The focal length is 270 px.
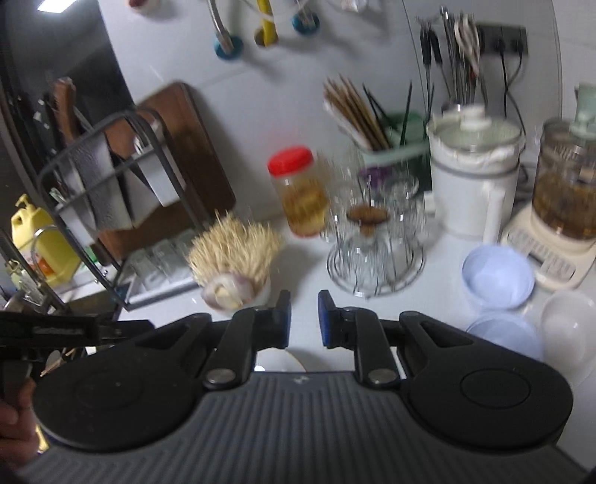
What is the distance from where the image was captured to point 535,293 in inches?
11.98

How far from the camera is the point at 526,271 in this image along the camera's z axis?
301 millimetres

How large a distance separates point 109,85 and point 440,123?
69.9 cm

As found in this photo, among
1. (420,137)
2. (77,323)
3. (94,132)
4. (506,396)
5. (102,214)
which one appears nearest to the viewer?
(506,396)

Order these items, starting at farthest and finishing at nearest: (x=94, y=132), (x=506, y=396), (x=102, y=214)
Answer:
(x=102, y=214), (x=94, y=132), (x=506, y=396)

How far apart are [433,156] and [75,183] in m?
0.654

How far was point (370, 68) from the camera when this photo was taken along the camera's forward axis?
0.505 metres

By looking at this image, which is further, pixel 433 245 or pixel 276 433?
pixel 433 245

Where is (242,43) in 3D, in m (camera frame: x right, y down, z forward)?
(-0.116, -0.364, 0.446)

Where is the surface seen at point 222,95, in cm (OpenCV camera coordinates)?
(-16.2, -27.2, 50.1)

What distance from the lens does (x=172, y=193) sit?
0.444 meters

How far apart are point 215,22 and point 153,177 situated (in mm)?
316

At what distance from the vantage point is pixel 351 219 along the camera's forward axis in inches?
14.18

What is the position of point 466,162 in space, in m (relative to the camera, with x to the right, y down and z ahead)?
(0.251, -0.101, 0.357)

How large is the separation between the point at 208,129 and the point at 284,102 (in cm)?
17.1

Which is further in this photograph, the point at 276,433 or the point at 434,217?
the point at 434,217

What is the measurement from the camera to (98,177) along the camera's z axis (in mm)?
390

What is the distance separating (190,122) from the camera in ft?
1.606

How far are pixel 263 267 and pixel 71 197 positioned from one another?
40.0 centimetres

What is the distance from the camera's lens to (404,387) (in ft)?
0.171

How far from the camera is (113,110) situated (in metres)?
0.473

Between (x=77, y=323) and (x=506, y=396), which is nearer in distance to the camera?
(x=506, y=396)

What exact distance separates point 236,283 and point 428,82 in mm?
546
